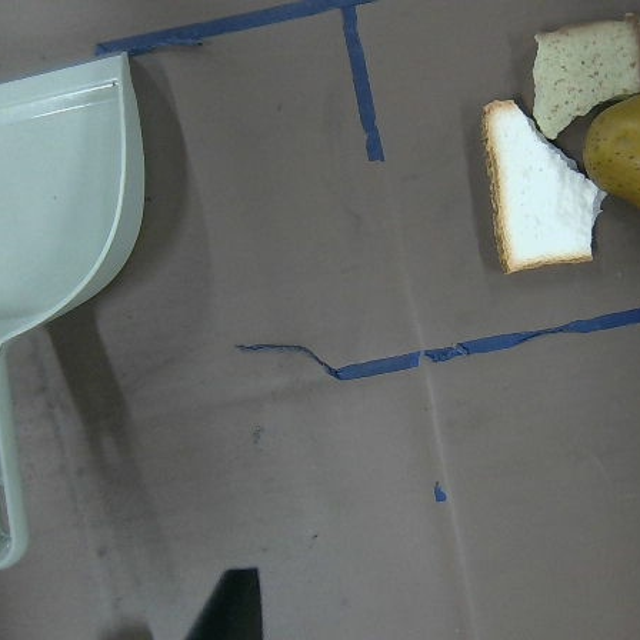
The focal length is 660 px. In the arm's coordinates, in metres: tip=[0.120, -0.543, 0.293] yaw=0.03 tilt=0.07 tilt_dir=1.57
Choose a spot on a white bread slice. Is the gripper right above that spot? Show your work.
White bread slice: at (546, 203)
Going straight down, the gripper lands at: (430, 409)
Gap right in the picture ≈ 0.077 m
Gap up in the picture ≈ 0.135 m
Picture right, in the arm's axes = (cos(yaw), sin(yaw)) = (cos(0.03), sin(0.03)) = (1.000, 0.030)
Picture up, in the arm's axes = (-sin(yaw), cos(yaw)) = (-0.030, 1.000)
Move = gap right · picture right + gap up · picture up = 0.077 · (1.000, 0.030) + 0.135 · (-0.030, 1.000) = (0.073, 0.137) m
New position = tip + move = (0.120, -0.543) + (0.073, 0.137) = (0.193, -0.406) m
Distance to move = √(0.073² + 0.137²) = 0.155 m
Lined up (within 0.02 m)? 0.155 ≥ 0.02, so no
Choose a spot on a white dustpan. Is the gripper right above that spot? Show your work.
White dustpan: at (47, 175)
Going straight down, the gripper lands at: (430, 409)
Gap right in the picture ≈ -0.250 m
Gap up in the picture ≈ 0.163 m
Picture right, in the arm's axes = (cos(yaw), sin(yaw)) = (cos(0.03), sin(0.03)) = (1.000, 0.030)
Picture up, in the arm's axes = (-sin(yaw), cos(yaw)) = (-0.030, 1.000)
Move = gap right · picture right + gap up · picture up = -0.250 · (1.000, 0.030) + 0.163 · (-0.030, 1.000) = (-0.255, 0.155) m
New position = tip + move = (0.120, -0.543) + (-0.255, 0.155) = (-0.135, -0.388) m
Distance to move = √((-0.255)² + 0.155²) = 0.298 m
Lined up (within 0.02 m)? 0.298 ≥ 0.02, so no
